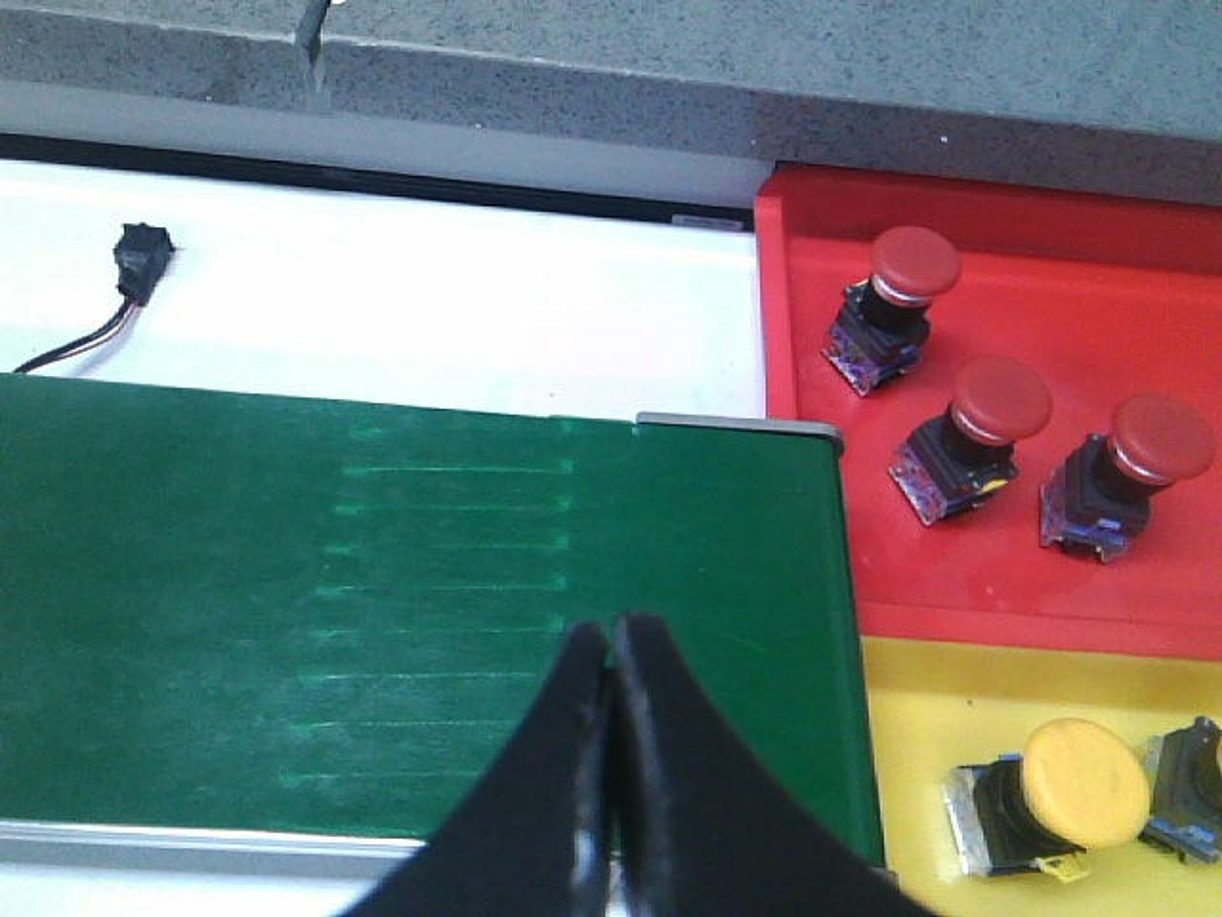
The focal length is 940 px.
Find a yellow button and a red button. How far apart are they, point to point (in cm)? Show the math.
Yellow button: at (1083, 782), depth ≈ 28.3 cm
Red button: at (913, 258), depth ≈ 39.5 cm
Difference across the image ≈ 17.8 cm
Depth difference = 39.5 − 28.3 = 11.2 cm
Distance = √(difference across the image² + depth difference²) = √(17.8² + 11.2²) = 21.0 cm
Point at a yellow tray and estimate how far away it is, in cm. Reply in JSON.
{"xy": [951, 705], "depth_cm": 37.1}
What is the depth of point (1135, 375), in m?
0.470
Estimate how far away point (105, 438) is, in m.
0.325
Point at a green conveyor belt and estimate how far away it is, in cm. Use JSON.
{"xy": [287, 612], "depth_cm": 30.0}
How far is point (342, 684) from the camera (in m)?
0.289
